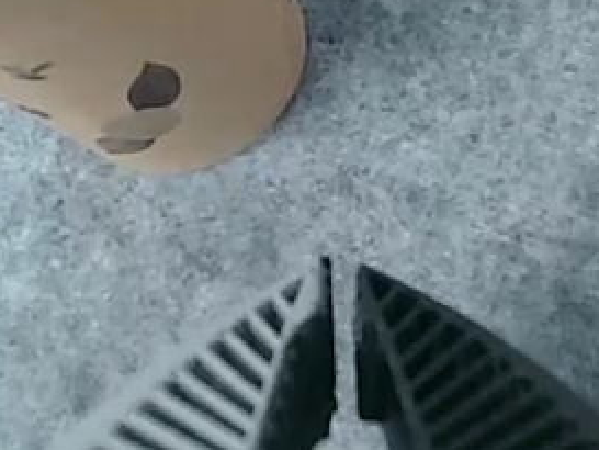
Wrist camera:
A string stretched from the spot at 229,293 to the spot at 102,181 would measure 3.2 cm.
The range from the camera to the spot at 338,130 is 16.8 cm.
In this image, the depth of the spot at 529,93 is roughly 16.0 cm.
